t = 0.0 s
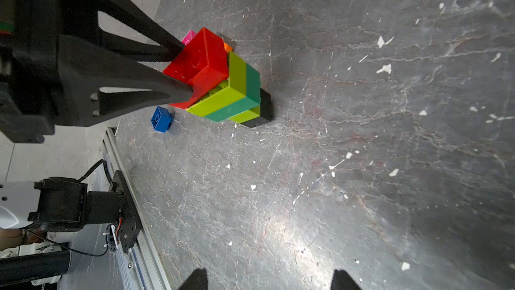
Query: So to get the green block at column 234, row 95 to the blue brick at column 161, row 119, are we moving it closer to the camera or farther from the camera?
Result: Farther.
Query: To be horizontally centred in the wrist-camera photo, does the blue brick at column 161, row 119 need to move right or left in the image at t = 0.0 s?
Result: Right.
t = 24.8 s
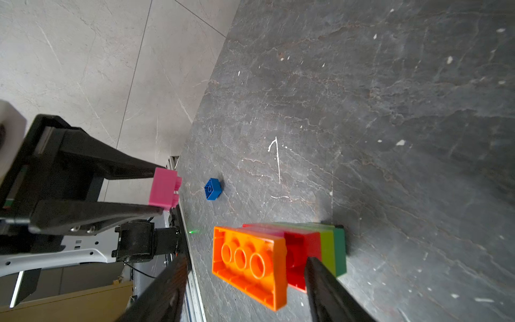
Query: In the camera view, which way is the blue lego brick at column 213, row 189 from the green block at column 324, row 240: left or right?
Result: Left.
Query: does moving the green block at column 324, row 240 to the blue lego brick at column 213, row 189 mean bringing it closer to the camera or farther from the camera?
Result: Farther.
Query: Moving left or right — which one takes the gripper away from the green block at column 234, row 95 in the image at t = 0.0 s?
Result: Right.
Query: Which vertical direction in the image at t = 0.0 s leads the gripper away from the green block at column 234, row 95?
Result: Down.
